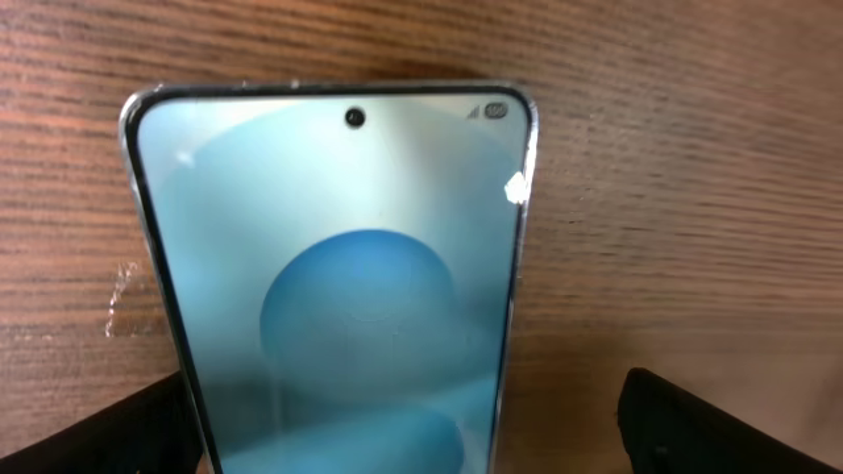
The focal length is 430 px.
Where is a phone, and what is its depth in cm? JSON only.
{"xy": [332, 196], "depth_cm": 7.1}
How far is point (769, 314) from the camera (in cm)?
15.1
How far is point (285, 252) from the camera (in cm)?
7.3
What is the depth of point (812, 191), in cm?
12.9
